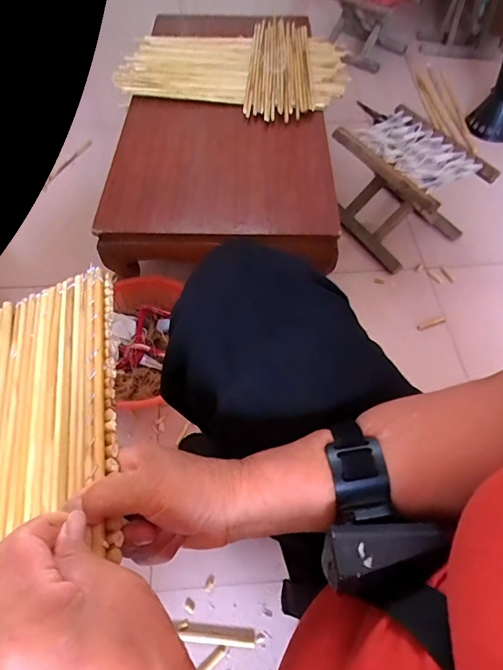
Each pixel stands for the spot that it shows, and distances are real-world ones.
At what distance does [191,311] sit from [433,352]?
66.2cm

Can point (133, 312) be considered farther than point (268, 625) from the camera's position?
Yes

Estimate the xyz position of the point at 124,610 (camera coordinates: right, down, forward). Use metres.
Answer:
(-0.055, 0.120, 0.180)

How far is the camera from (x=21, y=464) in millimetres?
291

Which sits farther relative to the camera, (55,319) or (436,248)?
(436,248)

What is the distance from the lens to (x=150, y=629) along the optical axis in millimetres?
183

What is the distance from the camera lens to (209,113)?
38.15 inches

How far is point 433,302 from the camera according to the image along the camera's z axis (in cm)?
89.8

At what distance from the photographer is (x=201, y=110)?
3.203ft

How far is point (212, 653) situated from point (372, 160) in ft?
3.06

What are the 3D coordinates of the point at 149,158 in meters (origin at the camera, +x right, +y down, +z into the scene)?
(-0.209, -0.362, 0.850)

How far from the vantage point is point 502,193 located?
1084 mm

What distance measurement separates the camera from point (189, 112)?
0.97 meters

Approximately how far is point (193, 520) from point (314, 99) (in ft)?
3.23

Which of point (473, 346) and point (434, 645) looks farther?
point (473, 346)

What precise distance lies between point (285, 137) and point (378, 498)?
81.4cm

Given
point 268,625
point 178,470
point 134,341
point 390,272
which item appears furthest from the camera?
point 390,272

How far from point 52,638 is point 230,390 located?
0.18 meters

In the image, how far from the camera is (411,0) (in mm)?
1499

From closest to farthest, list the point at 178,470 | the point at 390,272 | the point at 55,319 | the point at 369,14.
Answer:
the point at 178,470
the point at 55,319
the point at 390,272
the point at 369,14

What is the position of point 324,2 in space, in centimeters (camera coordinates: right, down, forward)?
(29.1, -132.0, 164.3)

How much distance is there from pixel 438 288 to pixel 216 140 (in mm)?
592

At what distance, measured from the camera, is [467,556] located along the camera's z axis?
0.19 metres
